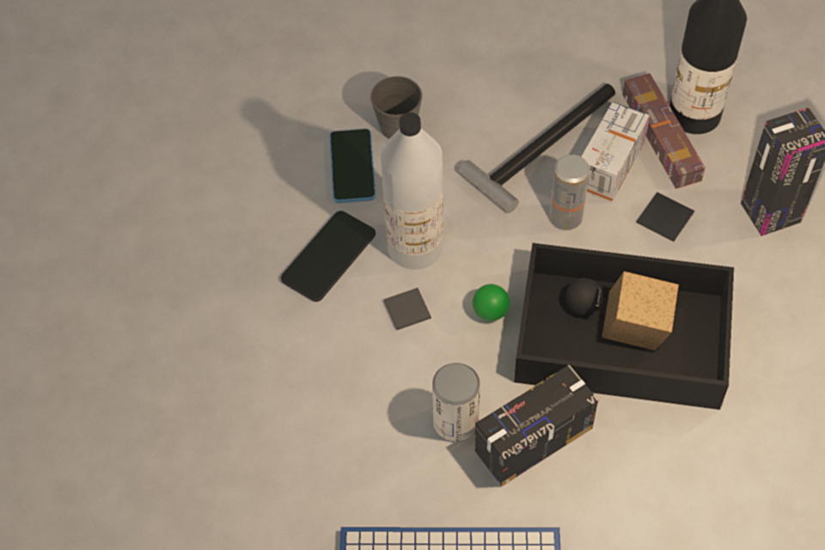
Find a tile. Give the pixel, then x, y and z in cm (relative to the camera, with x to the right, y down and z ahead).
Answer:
(665, 216), at (39.9, -9.2, 213.8)

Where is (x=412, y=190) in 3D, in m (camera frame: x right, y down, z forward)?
(0.001, -0.120, 1.927)

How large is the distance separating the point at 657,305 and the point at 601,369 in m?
0.12

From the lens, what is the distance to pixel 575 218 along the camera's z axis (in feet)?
6.92

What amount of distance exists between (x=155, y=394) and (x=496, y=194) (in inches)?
24.14

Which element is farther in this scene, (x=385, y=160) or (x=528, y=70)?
(x=528, y=70)

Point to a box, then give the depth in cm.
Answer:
(785, 171), 197.8 cm

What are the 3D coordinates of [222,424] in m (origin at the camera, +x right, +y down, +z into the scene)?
(-0.277, 0.217, 1.969)

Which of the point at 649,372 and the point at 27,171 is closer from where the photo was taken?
the point at 649,372

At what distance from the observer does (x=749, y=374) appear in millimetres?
1991

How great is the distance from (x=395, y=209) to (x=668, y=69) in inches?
24.38

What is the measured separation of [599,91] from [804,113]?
38.2 cm

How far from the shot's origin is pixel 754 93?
227.5cm

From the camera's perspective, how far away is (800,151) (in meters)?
1.95

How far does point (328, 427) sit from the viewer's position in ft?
6.44

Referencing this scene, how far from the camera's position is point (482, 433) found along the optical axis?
185.5cm

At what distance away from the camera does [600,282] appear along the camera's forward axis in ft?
6.82

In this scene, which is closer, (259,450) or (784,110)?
(259,450)

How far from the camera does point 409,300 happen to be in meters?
2.07
